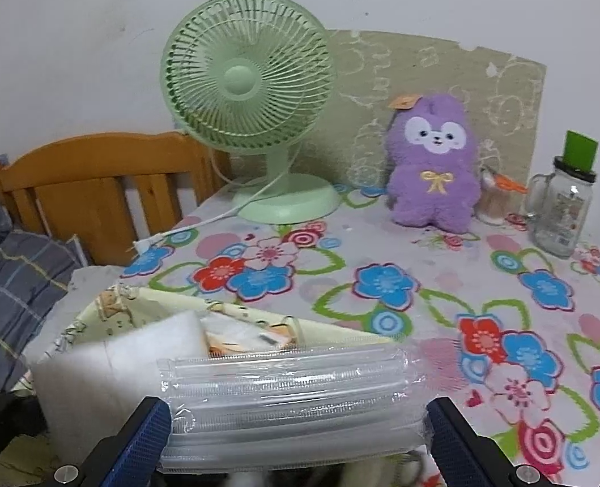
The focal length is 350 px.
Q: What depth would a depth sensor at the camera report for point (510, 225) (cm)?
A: About 50.2 cm.
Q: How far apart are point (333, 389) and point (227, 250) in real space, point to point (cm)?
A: About 35.1 cm.
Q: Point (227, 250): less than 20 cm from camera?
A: No.
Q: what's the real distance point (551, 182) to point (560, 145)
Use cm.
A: About 14.1 cm.
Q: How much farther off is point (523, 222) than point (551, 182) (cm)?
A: About 11.2 cm.
